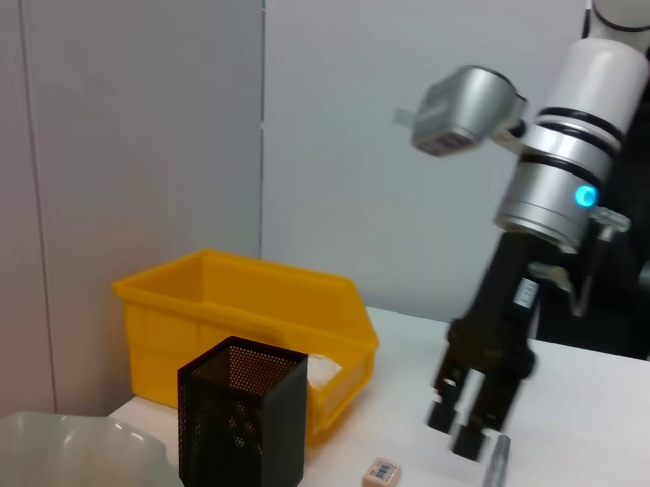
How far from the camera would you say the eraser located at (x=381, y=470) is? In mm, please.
498 millimetres
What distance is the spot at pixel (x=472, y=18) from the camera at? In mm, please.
773 millimetres
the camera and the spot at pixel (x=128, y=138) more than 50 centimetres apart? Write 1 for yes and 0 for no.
1
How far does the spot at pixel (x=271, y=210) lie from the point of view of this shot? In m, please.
0.911 metres
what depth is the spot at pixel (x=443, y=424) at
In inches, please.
18.4 inches
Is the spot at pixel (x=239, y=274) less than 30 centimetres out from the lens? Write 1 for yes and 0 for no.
0
